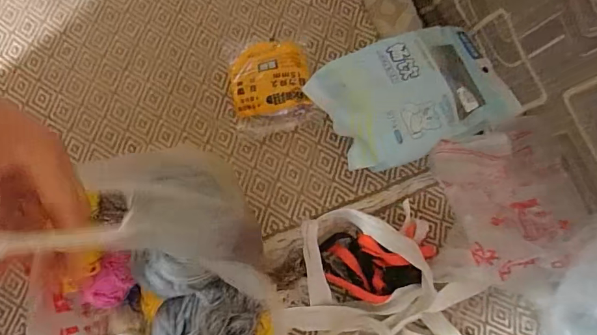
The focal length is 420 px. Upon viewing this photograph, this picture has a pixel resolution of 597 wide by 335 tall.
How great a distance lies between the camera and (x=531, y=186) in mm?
464

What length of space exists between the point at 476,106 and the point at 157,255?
1.339 feet

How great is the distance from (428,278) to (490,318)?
0.369 ft

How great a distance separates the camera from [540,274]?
48.4 centimetres

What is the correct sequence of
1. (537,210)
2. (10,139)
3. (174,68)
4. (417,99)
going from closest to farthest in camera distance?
(10,139), (537,210), (417,99), (174,68)

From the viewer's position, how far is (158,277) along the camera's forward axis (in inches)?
14.53

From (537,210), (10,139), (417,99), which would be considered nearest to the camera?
(10,139)

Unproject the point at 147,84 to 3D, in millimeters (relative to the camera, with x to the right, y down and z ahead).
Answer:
(-204, -112, 574)

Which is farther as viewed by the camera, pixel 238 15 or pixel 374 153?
pixel 238 15

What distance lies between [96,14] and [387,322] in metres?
0.56

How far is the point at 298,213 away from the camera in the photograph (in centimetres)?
54.4

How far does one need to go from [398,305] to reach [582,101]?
12.09 inches

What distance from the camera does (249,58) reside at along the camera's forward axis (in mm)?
568

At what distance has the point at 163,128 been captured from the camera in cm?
56.1

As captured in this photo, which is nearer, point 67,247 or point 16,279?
point 67,247

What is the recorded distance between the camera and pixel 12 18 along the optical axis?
1.924 feet

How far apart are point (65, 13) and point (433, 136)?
0.52 meters

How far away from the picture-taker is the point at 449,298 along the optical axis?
1.637 ft

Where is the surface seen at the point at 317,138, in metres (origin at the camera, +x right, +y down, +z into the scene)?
(0.025, -0.038, 0.563)

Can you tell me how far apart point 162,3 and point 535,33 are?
48.5 centimetres

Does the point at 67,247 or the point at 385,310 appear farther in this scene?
the point at 385,310

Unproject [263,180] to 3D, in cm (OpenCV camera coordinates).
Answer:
(-4.6, 1.7, 55.6)

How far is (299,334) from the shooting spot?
0.51 meters
